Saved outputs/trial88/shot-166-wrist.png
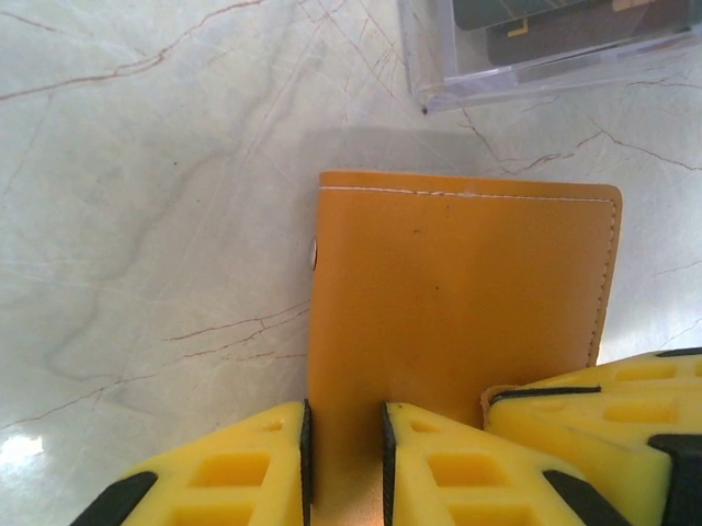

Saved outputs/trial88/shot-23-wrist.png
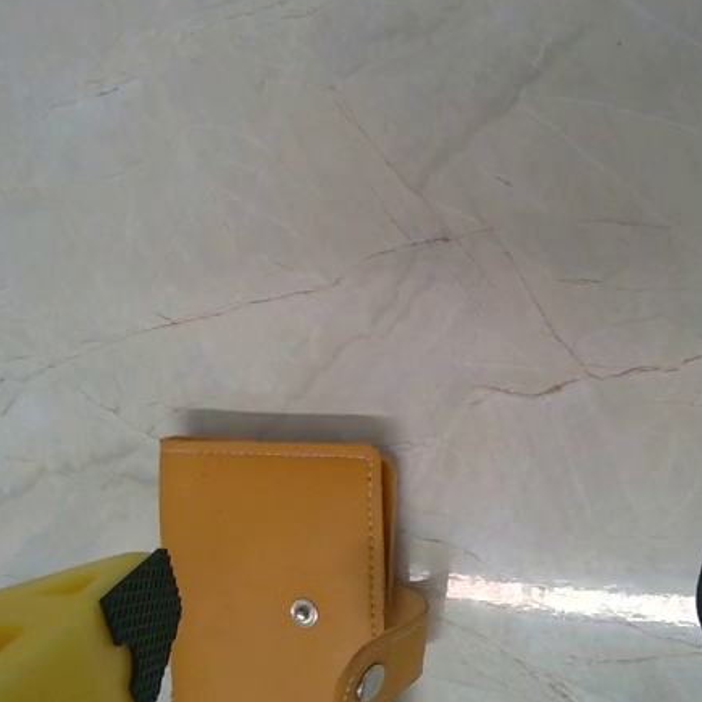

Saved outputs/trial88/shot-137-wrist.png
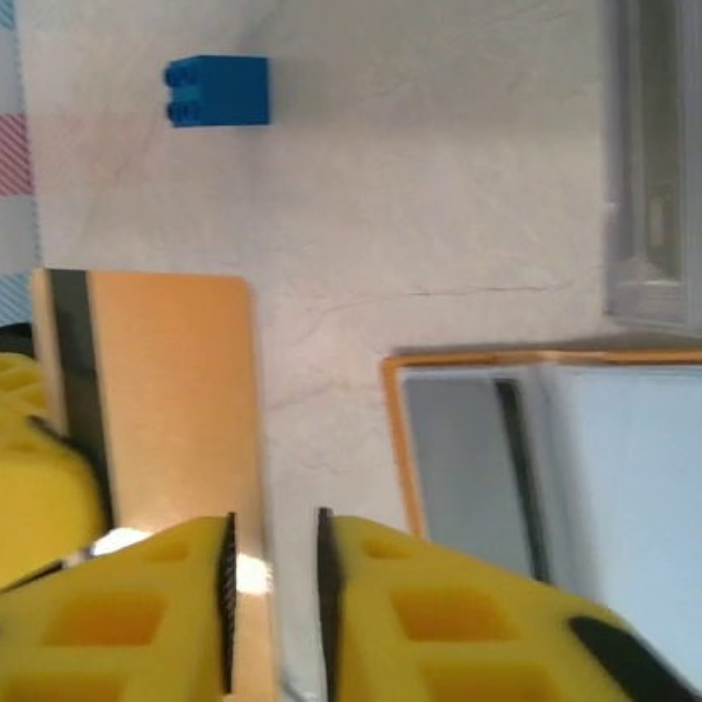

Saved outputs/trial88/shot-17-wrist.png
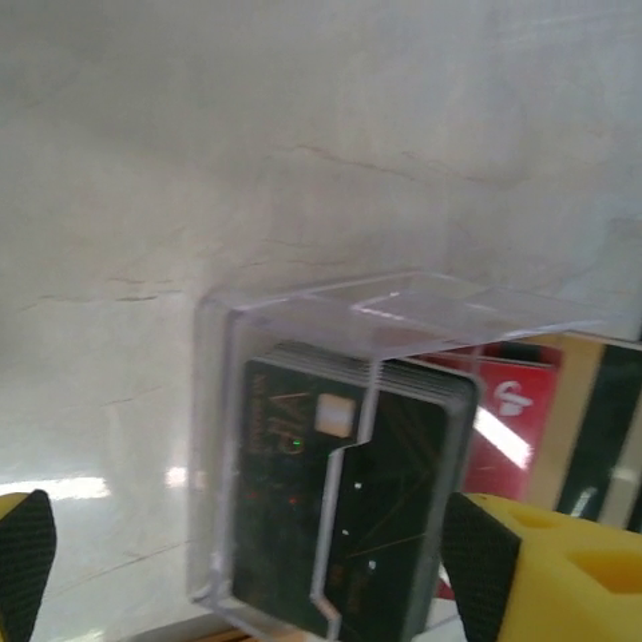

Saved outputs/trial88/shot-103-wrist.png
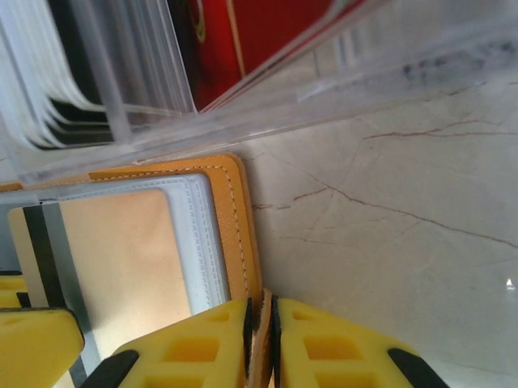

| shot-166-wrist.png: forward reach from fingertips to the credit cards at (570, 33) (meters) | 0.024 |
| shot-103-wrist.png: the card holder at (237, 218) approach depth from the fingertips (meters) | 0.009 |
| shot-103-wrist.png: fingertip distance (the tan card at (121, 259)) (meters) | 0.049 |
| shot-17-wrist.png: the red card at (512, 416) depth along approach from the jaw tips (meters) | 0.054 |
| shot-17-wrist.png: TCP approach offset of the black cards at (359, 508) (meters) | 0.034 |
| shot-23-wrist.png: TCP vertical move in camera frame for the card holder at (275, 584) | down |
